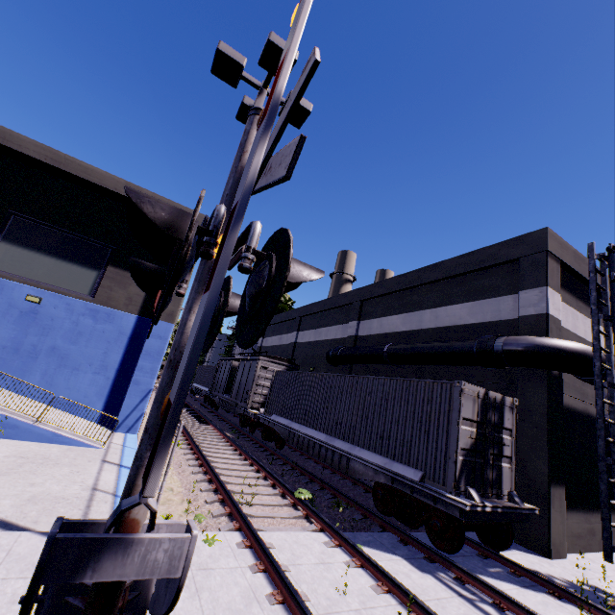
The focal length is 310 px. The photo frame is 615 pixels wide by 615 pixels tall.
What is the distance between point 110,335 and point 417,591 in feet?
46.6

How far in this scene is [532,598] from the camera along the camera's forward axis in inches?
249

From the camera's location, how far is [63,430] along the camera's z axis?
10367 mm

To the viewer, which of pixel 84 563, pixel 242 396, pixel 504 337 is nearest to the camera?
pixel 84 563

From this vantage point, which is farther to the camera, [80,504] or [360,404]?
[360,404]

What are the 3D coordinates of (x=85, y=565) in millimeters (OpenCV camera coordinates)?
(-1144, 1327, 1581)

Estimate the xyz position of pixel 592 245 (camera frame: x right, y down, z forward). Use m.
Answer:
(8.46, -1.84, 9.13)

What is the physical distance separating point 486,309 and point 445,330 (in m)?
2.08

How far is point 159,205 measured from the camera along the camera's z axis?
1.47 m

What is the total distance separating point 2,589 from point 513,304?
15.0m

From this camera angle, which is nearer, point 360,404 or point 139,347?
point 360,404

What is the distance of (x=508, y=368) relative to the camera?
11578 millimetres

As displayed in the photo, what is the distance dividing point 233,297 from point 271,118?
57.5 inches

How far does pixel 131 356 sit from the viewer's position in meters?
14.1

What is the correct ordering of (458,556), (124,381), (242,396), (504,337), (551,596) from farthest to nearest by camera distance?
(242,396) > (124,381) > (504,337) > (458,556) > (551,596)

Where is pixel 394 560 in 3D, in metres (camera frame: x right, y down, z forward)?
(1.88, 5.48, 6.66)

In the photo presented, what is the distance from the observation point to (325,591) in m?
5.05

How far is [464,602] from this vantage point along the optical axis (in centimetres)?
563

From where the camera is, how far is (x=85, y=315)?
44.4ft

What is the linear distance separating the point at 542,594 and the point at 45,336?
699 inches

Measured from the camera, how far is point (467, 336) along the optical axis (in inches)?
531

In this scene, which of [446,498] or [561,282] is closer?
[446,498]

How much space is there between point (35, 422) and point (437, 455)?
1203 cm
